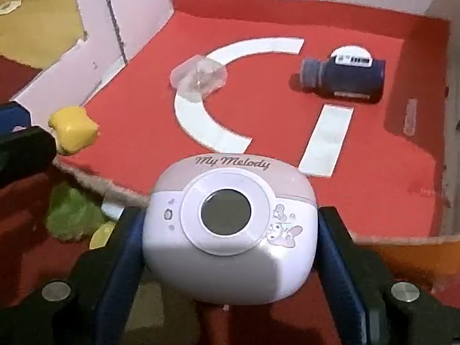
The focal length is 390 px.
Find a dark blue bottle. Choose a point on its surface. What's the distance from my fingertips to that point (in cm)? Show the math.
Where the fingertips would meet: at (230, 223), depth ~ 12.9 cm
Dark blue bottle: at (347, 81), depth ~ 24.6 cm
Forward = object depth - fingertip depth = 24.6 - 12.9 = 11.7 cm
Right of the fingertips ~ 7.8 cm
Down from the fingertips ~ -6.0 cm
Straight-line distance = sqrt(forward**2 + right**2 + down**2) = sqrt(11.7**2 + 7.8**2 + (-6.0)**2) = 15.3 cm
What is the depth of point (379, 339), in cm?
6.6
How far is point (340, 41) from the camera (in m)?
0.31
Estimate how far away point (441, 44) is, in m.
0.28
